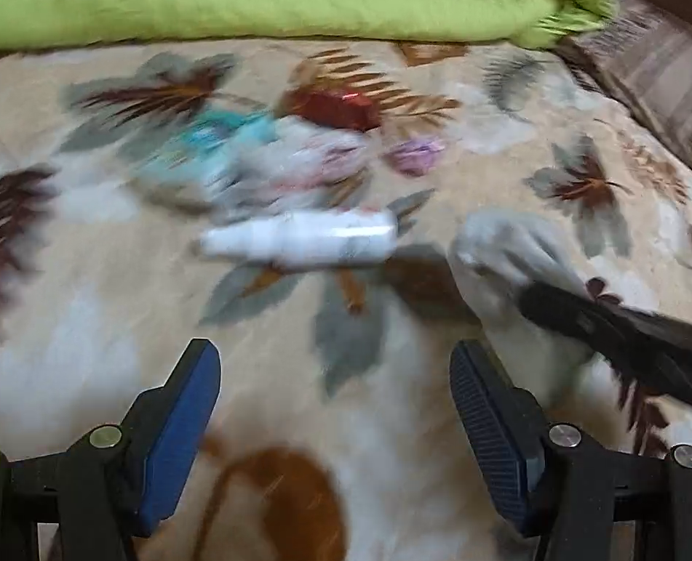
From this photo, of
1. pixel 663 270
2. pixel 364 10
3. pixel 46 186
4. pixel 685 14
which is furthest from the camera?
pixel 685 14

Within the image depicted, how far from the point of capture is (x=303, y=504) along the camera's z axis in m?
0.167

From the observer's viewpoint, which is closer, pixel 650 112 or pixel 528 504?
pixel 528 504

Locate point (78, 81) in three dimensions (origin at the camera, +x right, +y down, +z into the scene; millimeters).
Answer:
(-212, -152, 282)

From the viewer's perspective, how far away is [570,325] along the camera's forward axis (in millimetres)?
174

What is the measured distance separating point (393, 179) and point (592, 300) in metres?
0.170

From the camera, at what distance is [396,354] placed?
0.730 feet

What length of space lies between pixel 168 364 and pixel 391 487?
0.364 ft

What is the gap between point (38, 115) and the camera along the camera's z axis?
0.248 metres

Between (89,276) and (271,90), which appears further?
(271,90)

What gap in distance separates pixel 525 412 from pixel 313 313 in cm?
14.7

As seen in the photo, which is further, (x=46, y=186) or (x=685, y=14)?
(x=685, y=14)

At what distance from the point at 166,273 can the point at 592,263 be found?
293 millimetres

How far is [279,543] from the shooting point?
0.505 ft

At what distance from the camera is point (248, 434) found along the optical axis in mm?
179

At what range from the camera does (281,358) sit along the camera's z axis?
0.673 ft

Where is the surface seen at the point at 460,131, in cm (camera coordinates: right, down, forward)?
(9.8, -12.5, 35.9)

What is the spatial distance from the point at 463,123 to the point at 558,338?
9.52 inches

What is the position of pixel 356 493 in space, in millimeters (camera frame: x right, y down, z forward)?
(5, 90, 175)

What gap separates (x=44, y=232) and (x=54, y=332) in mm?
62

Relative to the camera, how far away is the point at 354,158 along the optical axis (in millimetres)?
273

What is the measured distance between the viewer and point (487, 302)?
211mm

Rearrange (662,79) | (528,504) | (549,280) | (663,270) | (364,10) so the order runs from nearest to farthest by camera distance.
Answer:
(528,504), (549,280), (663,270), (364,10), (662,79)
